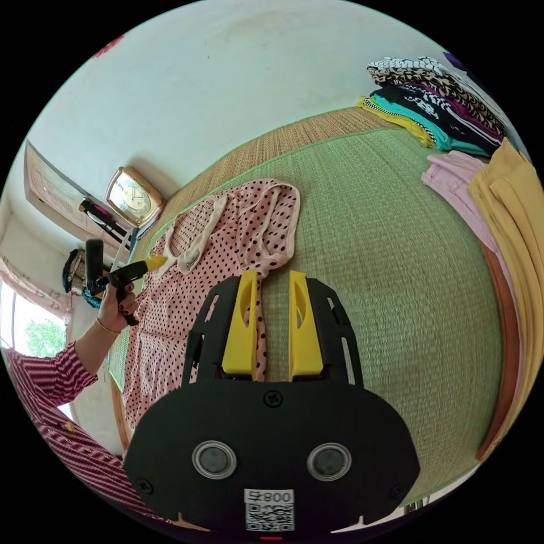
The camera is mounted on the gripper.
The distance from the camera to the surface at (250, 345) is 70 mm.
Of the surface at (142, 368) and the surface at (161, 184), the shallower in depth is the surface at (142, 368).
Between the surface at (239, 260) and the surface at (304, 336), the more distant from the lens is the surface at (239, 260).
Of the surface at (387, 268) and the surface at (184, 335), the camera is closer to the surface at (387, 268).
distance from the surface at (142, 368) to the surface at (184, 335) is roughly 268 mm
